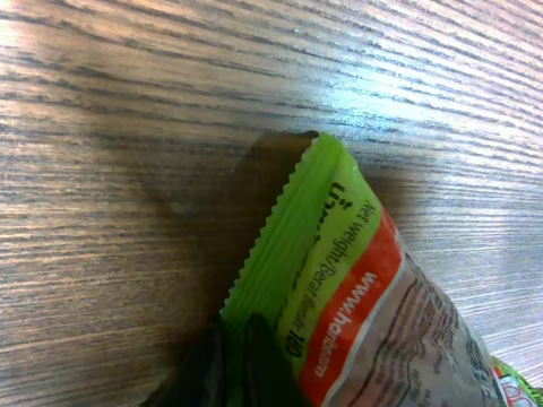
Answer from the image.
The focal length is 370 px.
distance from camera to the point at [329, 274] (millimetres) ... 84
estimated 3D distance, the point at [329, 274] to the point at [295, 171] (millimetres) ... 24
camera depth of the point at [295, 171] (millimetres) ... 84
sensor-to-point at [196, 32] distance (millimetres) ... 69
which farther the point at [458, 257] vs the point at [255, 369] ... point at [458, 257]
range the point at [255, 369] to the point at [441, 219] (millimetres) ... 95
